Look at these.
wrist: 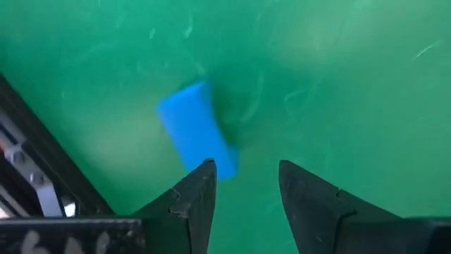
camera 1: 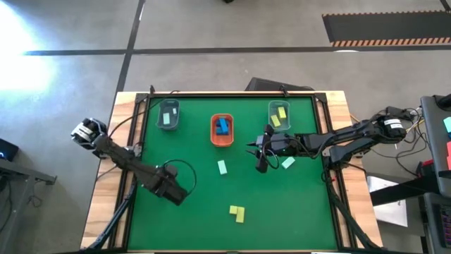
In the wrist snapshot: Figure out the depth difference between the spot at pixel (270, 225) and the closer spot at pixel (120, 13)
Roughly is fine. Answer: 50 millimeters
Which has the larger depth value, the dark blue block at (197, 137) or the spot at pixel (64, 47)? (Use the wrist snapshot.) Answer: the spot at pixel (64, 47)
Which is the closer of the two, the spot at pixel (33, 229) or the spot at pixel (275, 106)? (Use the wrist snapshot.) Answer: the spot at pixel (33, 229)
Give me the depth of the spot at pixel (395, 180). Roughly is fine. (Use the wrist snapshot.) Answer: 164 millimeters
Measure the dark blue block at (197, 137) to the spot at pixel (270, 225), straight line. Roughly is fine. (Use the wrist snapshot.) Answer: 110 millimeters
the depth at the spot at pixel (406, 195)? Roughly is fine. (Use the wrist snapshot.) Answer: 168 millimeters
